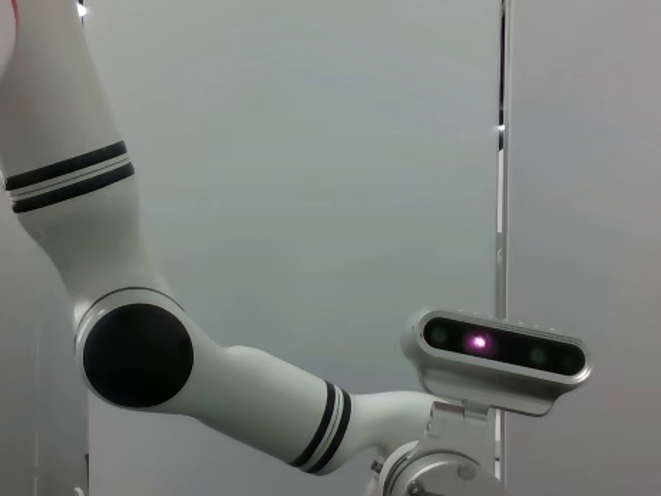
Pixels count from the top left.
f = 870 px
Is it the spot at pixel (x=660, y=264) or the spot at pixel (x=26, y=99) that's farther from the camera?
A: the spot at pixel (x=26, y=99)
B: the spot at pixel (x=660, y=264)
B
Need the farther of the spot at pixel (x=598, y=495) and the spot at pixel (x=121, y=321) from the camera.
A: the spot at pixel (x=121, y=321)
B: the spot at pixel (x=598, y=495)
B
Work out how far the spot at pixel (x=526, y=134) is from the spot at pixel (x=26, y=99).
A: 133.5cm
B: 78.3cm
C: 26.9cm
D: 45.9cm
D
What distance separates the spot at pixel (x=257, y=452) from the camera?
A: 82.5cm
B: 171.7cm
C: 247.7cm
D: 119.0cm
A
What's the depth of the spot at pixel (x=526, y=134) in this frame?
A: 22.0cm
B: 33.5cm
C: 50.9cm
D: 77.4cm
D
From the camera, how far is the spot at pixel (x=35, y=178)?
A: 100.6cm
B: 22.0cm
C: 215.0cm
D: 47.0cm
D
